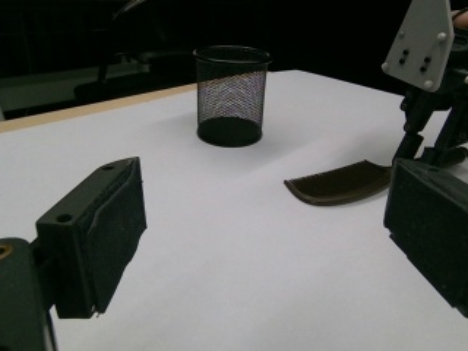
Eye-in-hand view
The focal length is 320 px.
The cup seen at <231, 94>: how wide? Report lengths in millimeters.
About 75 mm across.

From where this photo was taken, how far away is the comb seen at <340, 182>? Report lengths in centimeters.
Roughly 31.4 cm from the viewpoint.

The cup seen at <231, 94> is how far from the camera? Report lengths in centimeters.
Approximately 34.3 cm.

